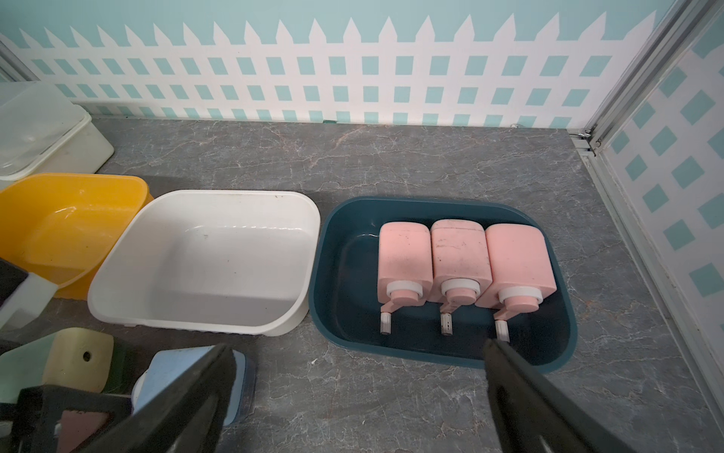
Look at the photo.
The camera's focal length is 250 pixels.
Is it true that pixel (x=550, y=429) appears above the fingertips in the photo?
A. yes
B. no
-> B
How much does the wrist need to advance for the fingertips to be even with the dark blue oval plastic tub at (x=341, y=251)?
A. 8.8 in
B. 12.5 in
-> A
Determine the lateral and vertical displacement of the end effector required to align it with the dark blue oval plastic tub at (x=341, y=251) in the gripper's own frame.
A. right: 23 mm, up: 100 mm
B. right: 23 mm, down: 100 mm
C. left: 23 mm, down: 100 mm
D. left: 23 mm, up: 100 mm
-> C
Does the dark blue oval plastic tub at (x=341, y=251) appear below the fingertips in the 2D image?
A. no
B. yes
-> A
